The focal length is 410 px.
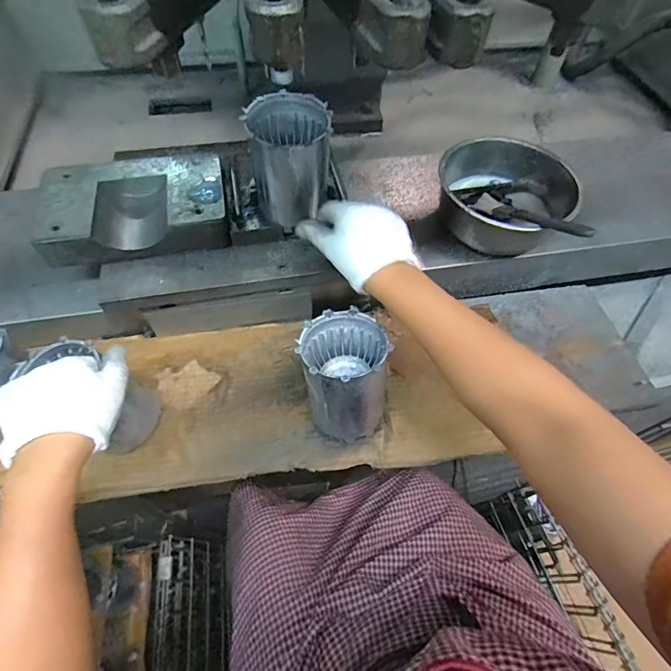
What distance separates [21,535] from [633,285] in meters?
0.86

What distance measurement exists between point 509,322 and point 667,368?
262mm

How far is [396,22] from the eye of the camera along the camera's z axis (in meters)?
0.21

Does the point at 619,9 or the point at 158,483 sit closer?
the point at 158,483

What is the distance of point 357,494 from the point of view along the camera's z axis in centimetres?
72.1

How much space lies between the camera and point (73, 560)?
308 mm

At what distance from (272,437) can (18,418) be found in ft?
0.80

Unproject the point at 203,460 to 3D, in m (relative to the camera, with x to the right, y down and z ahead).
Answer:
(-0.149, 0.142, 0.469)

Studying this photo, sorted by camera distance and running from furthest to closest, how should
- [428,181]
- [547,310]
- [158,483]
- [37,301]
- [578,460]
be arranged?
[428,181] → [547,310] → [37,301] → [158,483] → [578,460]

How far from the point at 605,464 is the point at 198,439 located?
40.1 cm

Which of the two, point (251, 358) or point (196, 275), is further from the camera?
point (251, 358)

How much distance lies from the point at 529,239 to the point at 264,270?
352 mm

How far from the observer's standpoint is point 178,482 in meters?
0.46

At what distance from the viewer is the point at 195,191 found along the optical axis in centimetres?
50.3

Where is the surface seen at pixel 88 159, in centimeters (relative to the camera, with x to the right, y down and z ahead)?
(-51.6, -36.9, 86.5)

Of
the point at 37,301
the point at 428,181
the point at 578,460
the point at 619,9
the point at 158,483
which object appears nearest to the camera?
the point at 578,460

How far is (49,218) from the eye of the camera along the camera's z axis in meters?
0.47

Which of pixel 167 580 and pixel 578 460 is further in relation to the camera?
pixel 167 580

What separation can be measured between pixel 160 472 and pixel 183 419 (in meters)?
0.07

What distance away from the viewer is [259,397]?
518 millimetres

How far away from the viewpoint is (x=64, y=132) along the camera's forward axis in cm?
87.6

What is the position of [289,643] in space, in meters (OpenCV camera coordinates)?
(-0.053, 0.356, 0.478)

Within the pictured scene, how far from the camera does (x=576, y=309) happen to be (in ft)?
1.99
